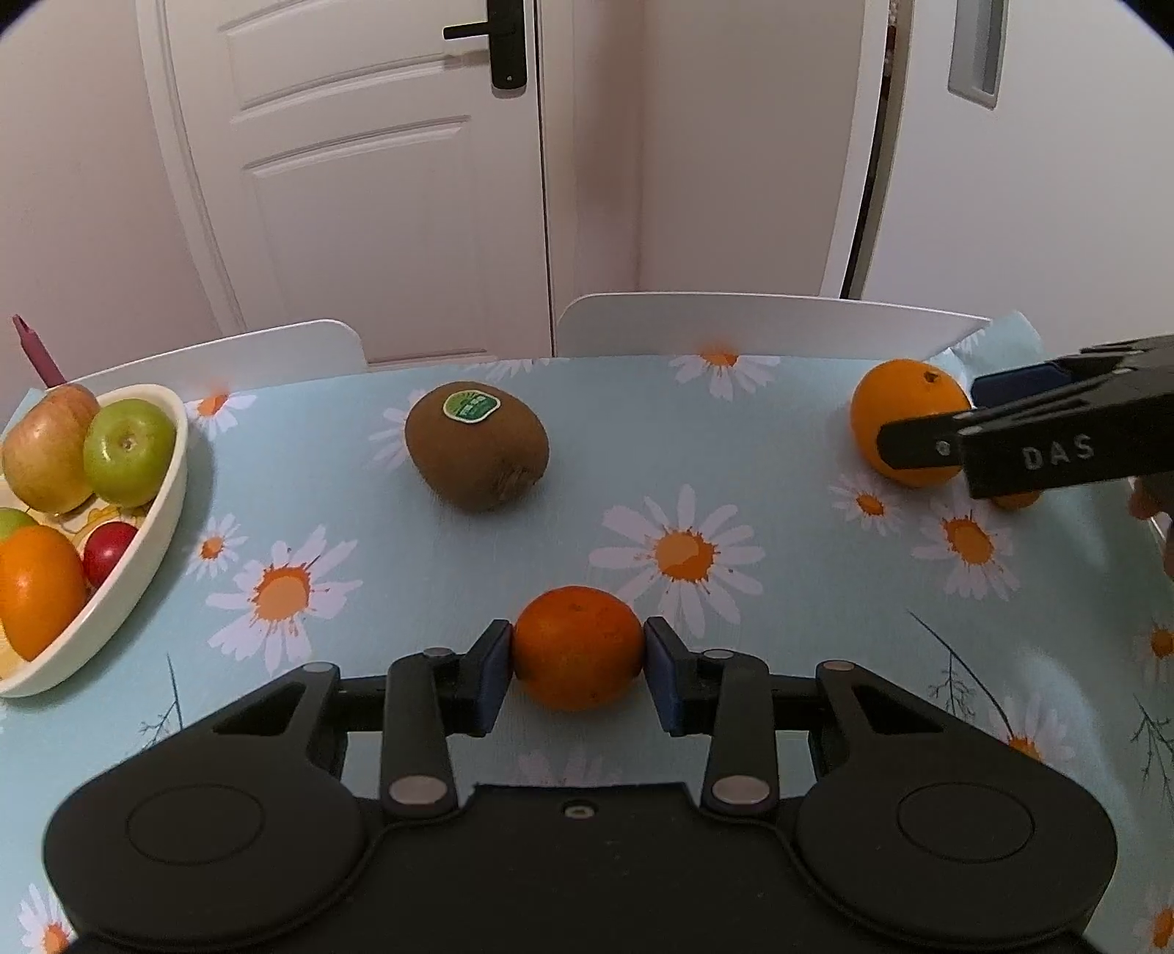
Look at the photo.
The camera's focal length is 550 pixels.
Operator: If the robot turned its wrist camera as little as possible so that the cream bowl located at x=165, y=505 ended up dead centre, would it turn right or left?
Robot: left
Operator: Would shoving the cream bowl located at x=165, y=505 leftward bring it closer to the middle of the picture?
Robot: no
